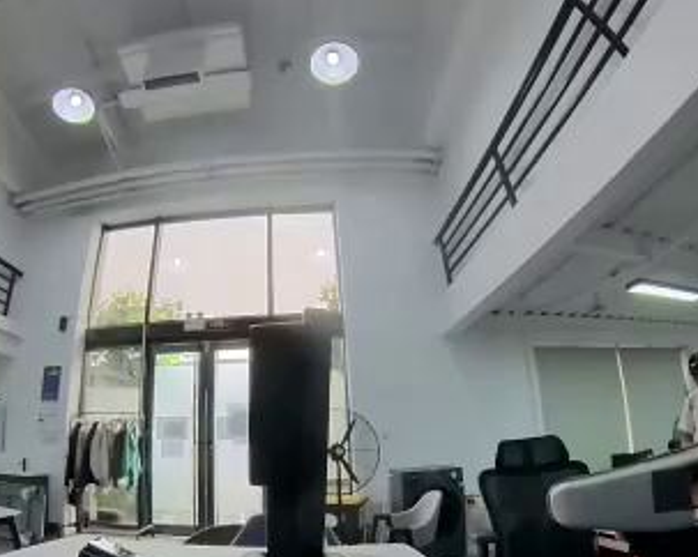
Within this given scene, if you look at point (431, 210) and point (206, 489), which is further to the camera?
point (431, 210)

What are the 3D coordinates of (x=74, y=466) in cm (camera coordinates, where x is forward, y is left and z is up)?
(269.1, 300.9, -189.8)

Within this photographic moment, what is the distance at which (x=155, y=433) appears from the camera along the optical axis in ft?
11.500

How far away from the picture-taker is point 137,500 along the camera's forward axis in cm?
304.7

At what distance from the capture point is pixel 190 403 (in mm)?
3752

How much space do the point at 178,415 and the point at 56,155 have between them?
4822 mm

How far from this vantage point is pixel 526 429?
3859mm

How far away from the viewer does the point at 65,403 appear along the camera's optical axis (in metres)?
3.191

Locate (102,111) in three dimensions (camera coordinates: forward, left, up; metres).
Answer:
(3.952, 3.072, 2.418)

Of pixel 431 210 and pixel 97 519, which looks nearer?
pixel 97 519

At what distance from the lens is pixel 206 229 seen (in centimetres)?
500.2

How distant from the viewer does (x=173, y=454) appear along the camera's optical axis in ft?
11.226

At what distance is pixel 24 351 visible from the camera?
11.236ft

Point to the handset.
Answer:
(289, 484)

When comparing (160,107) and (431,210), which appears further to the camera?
(431,210)

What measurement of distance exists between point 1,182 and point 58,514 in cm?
484.1

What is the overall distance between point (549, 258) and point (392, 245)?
2307 millimetres

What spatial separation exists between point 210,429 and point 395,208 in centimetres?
388.5
